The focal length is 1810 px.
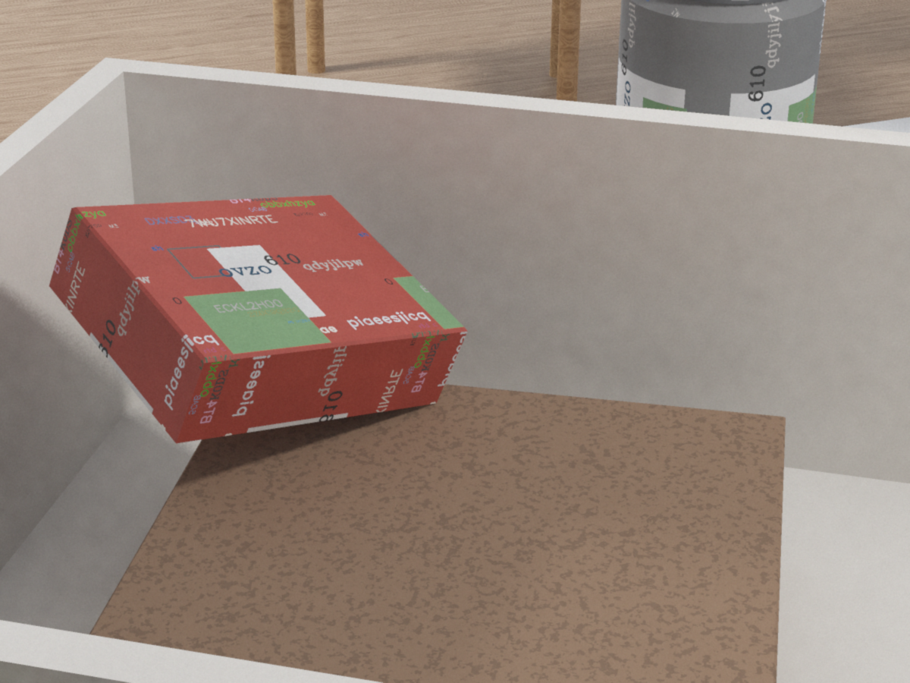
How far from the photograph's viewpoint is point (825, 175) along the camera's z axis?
0.549 meters

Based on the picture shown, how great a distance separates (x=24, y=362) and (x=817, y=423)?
9.95 inches

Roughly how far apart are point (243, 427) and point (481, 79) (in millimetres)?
2369

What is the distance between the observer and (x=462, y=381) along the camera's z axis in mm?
614

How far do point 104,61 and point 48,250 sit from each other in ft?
0.265

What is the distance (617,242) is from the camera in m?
0.576

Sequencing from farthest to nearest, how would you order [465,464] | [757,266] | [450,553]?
1. [757,266]
2. [465,464]
3. [450,553]

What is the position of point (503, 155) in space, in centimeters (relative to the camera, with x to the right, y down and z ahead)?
(1.5, -5.9, 57.2)

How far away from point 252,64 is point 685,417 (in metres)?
2.412

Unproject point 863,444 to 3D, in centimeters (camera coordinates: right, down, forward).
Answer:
(13.3, 3.3, 58.9)

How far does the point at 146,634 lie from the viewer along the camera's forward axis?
0.436 m

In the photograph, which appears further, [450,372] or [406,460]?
[450,372]

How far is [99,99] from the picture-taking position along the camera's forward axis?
0.574m

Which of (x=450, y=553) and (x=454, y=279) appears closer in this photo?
(x=450, y=553)

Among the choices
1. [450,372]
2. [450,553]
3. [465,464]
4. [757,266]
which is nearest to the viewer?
[450,553]

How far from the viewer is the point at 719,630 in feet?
1.442

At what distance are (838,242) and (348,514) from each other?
7.18 inches

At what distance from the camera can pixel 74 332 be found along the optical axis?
577mm

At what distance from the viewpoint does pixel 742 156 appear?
553 mm

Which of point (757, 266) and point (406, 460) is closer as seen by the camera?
point (406, 460)

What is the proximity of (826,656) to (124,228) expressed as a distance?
230 millimetres

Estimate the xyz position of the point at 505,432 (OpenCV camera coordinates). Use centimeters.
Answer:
(1.4, 2.6, 52.0)

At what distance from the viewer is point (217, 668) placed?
1.053 ft
